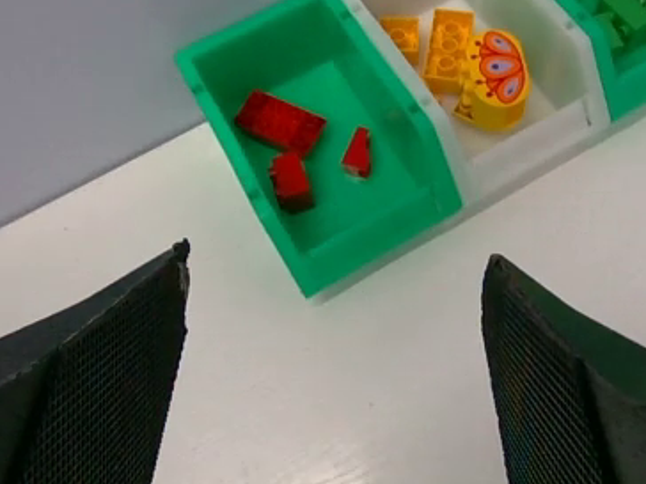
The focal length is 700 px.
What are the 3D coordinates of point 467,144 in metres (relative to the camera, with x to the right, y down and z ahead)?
(0.105, -0.071, 0.497)

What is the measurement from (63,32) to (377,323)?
268 mm

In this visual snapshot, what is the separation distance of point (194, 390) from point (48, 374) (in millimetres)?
390

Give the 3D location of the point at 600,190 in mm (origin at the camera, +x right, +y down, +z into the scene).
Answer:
(196, -36, 478)

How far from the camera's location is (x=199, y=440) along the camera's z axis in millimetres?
455

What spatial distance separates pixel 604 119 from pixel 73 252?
388 millimetres

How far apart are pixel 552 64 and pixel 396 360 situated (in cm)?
23.3

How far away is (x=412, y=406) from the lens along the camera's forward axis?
1.459 feet

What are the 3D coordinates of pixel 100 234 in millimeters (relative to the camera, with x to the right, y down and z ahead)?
(-162, -6, 517)

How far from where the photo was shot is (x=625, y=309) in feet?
1.467

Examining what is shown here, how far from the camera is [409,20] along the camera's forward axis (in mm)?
519

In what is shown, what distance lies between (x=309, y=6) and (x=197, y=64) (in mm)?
88

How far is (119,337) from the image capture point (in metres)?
0.112

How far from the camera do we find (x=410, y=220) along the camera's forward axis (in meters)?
0.450

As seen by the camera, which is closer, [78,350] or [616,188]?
[78,350]

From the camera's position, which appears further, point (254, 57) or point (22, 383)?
point (254, 57)

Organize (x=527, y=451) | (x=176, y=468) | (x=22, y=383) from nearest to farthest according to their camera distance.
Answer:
1. (x=22, y=383)
2. (x=527, y=451)
3. (x=176, y=468)

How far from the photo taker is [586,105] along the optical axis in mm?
454

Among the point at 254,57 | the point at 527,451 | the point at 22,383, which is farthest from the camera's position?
the point at 254,57

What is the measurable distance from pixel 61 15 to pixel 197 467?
0.287 m

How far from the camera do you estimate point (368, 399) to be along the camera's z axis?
45.0 centimetres

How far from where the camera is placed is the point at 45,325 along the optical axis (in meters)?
0.106
